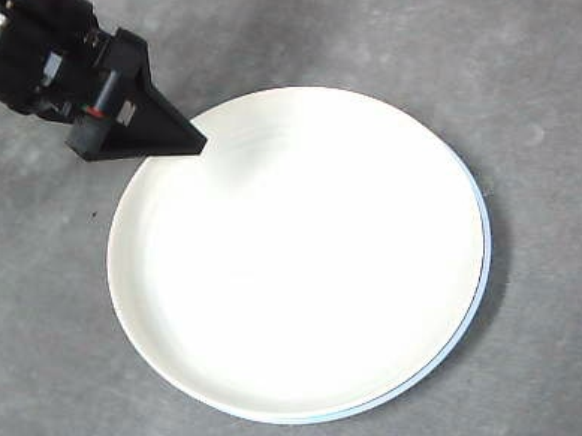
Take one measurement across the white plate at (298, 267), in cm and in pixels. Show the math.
Real span ≈ 20.3 cm
Edge pixels: (160, 373), (439, 139)
Apparent span = √((439 - 160)² + (373 - 139)²) = 364 px
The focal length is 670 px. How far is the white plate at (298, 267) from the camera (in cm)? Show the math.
Distance from the camera = focal length · real span / apparent span = 670 · 20.3 / 364 = 37.4 cm
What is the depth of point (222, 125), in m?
0.433
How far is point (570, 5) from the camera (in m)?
0.425
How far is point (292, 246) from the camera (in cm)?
40.2
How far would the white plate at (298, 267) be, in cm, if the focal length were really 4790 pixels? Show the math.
Distance from the camera = focal length · real span / apparent span = 4790 · 20.3 / 364 = 267.1 cm
